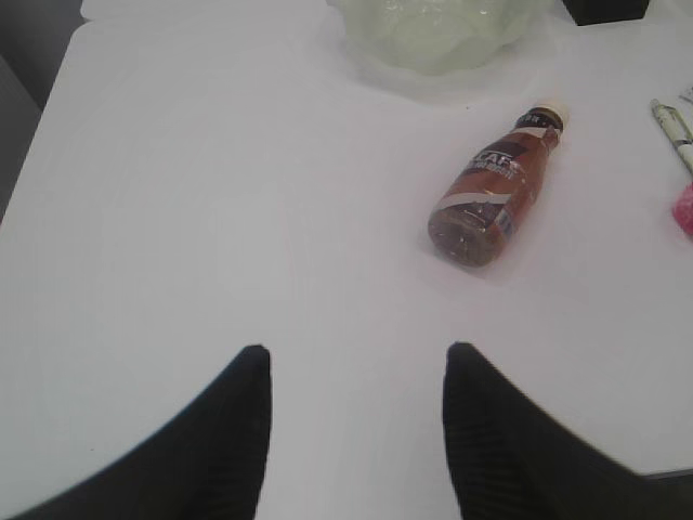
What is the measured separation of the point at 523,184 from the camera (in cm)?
38.8

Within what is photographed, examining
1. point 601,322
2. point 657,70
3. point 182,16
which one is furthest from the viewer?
point 182,16

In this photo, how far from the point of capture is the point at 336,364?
0.366 meters

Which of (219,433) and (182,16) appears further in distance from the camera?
(182,16)

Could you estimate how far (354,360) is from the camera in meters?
0.366

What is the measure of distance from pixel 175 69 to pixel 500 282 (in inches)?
16.00

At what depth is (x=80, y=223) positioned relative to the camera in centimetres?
45.4

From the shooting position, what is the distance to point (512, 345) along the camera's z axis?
36.6cm

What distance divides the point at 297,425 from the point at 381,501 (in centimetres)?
6.9

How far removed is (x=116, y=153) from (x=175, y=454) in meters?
0.481

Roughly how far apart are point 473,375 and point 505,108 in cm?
44.9

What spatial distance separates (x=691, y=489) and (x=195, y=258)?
365 mm

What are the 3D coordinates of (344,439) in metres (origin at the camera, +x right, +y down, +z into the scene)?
(-0.002, 0.124, 0.336)

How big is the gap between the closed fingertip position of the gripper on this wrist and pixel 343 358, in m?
0.252

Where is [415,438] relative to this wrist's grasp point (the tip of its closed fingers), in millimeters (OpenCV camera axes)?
(40, 91, 213)

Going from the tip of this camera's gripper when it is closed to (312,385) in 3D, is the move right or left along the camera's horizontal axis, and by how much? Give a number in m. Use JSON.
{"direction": "left", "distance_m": 0.026}

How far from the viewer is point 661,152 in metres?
0.460

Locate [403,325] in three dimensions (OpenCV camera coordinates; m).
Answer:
(0.040, 0.059, 0.379)

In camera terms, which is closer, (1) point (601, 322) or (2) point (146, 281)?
(1) point (601, 322)

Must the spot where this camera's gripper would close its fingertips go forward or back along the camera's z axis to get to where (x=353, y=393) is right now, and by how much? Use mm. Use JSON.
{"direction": "forward", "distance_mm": 232}

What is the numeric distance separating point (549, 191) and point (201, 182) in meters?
0.298

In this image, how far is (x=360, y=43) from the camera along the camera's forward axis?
511 mm

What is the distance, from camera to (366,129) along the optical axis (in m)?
0.501

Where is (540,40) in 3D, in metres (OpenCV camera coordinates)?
(0.203, -0.212, 0.564)

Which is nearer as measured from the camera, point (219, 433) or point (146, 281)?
point (219, 433)

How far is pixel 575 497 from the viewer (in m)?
0.065

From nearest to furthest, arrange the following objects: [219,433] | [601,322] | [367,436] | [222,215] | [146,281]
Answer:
[219,433] → [367,436] → [601,322] → [146,281] → [222,215]
